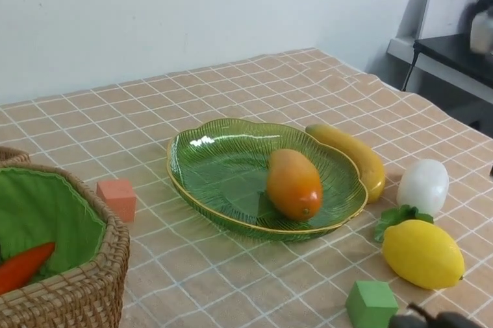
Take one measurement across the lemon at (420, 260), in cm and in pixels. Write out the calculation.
Physical size ~ 6.9 cm
Edge pixels: (409, 282), (437, 227)
Size in the image = sqrt((437 - 409)**2 + (282 - 227)**2) = 62 px
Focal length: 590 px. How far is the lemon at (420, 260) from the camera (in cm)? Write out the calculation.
Distance = focal length * physical size / size in the image = 590 * 6.9 / 62 = 65.7 cm
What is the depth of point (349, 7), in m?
1.29
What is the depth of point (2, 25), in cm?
80.5
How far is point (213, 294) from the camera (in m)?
0.62
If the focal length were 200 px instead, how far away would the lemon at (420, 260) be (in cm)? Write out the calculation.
Distance = focal length * physical size / size in the image = 200 * 6.9 / 62 = 22.3 cm
